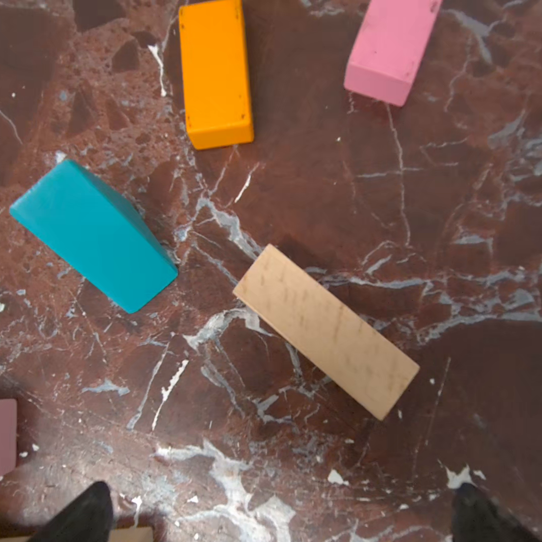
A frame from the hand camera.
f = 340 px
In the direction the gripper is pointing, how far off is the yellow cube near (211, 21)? 12.6 centimeters.
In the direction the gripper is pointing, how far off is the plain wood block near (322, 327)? 5.3 centimeters.
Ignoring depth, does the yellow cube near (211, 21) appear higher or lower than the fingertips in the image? Higher.
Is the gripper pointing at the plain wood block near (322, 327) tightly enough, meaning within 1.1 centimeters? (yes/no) No.
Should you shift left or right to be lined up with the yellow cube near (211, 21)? Left.
